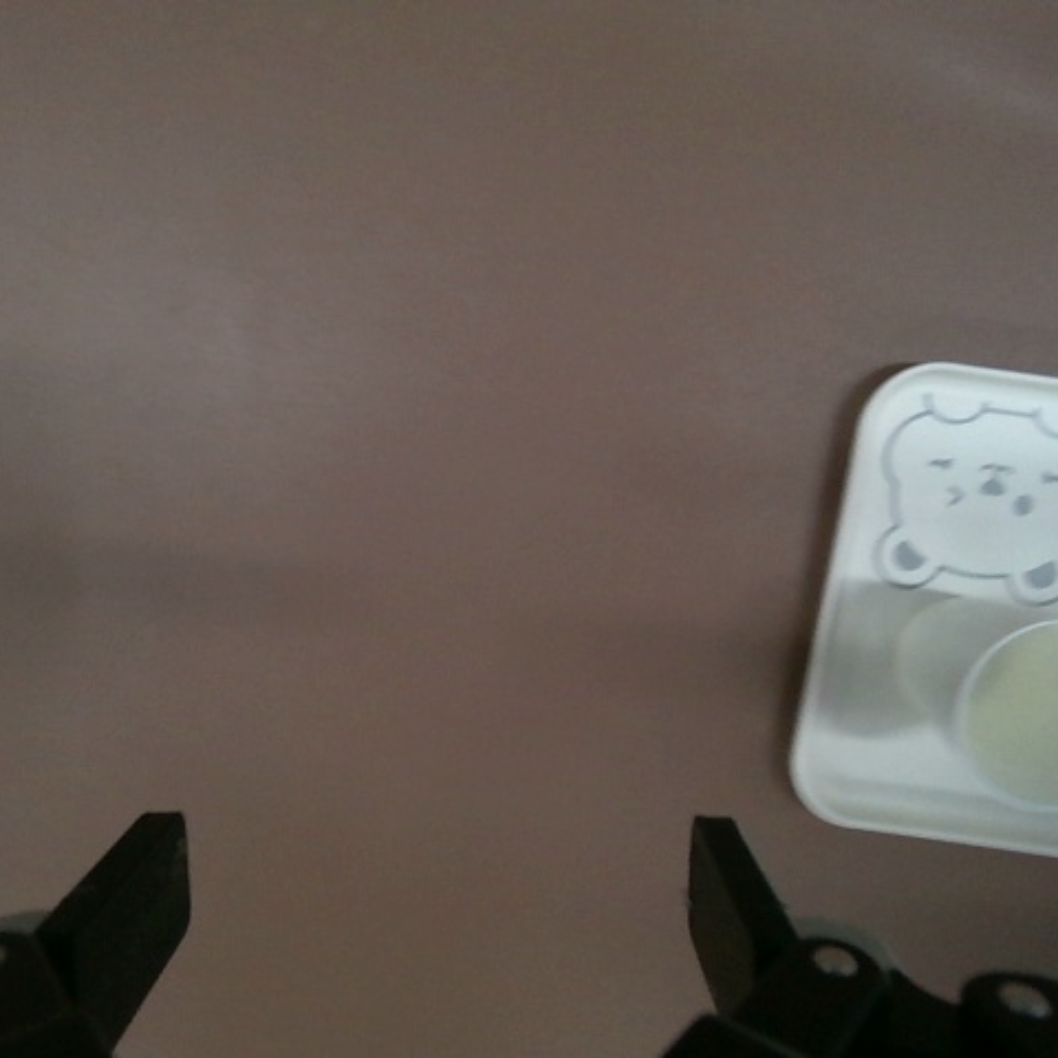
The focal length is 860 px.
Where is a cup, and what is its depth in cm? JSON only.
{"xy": [1050, 704], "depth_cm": 32.2}
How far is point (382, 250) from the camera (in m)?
0.392
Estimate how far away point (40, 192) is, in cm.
39.6
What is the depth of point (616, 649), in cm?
41.4
